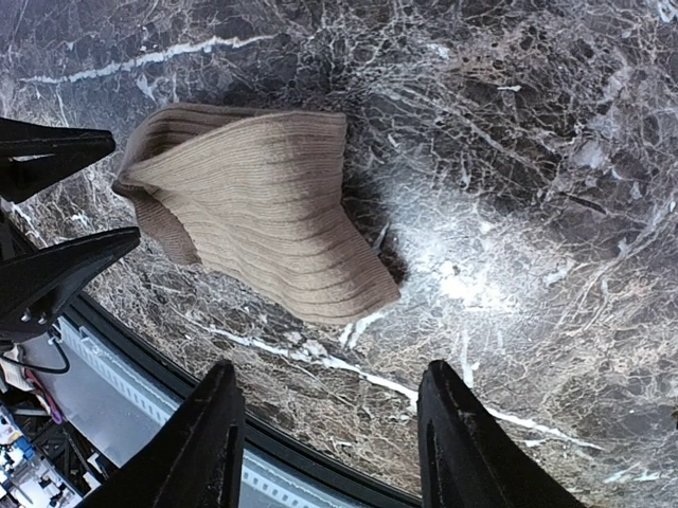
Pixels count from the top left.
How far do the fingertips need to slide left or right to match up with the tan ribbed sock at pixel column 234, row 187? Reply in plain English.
The off-center distance of the tan ribbed sock at pixel column 234, row 187 from the gripper centerline is 35 millimeters left.

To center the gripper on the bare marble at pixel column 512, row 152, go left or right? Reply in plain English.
To center on the bare marble at pixel column 512, row 152, the arm must translate right.

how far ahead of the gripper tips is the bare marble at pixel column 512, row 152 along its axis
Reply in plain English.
Along where the gripper points, the separation between its tips and the bare marble at pixel column 512, row 152 is 72 millimeters.

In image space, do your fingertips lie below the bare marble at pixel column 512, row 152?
Yes.

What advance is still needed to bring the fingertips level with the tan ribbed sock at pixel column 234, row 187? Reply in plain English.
Along where the gripper points, the separation between its tips and the tan ribbed sock at pixel column 234, row 187 is 66 millimeters.

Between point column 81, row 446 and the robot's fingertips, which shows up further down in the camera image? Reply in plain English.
In the camera image, point column 81, row 446 appears further down.

